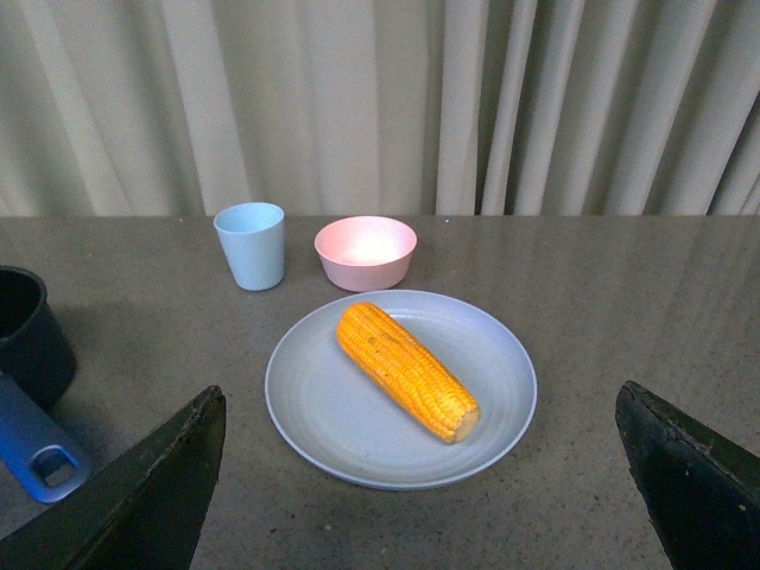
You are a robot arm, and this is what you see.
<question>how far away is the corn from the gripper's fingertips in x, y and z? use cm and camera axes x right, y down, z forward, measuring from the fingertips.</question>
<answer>[0.9, 3.8, 27.1]</answer>
